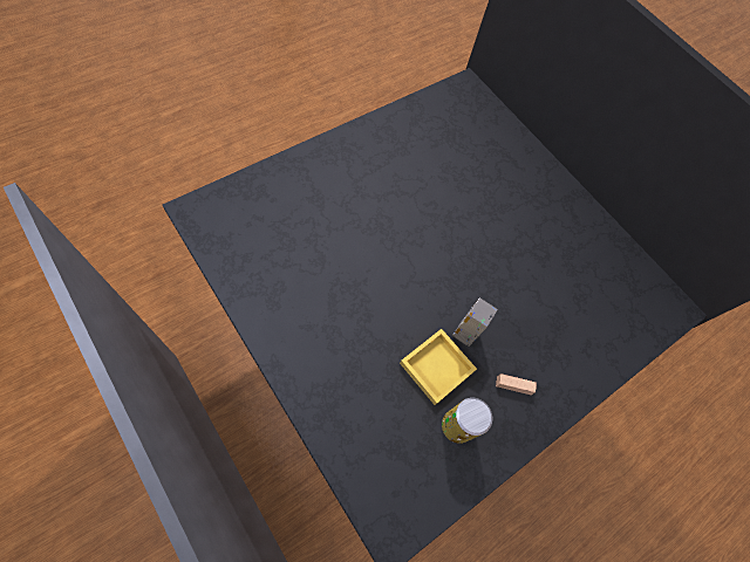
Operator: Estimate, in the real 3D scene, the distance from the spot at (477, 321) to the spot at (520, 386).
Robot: 18 centimetres
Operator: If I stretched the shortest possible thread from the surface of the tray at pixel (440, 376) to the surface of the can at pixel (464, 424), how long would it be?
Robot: 3 centimetres
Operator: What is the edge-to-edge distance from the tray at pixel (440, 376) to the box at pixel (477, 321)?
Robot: 2 centimetres
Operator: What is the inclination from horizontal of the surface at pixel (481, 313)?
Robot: 1°
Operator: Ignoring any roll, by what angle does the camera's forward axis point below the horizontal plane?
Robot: 64°
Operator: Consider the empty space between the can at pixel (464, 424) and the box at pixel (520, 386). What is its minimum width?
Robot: 9 centimetres
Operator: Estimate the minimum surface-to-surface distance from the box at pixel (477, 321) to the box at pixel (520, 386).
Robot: 8 centimetres
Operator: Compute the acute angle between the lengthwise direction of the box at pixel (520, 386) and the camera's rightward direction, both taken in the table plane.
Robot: 12°
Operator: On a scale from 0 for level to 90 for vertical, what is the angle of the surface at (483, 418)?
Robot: 0°
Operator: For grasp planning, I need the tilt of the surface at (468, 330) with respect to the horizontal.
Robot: 90°
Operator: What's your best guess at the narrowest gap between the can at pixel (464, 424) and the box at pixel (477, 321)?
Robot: 14 centimetres
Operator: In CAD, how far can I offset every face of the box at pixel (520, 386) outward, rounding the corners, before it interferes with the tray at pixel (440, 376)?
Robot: 5 centimetres
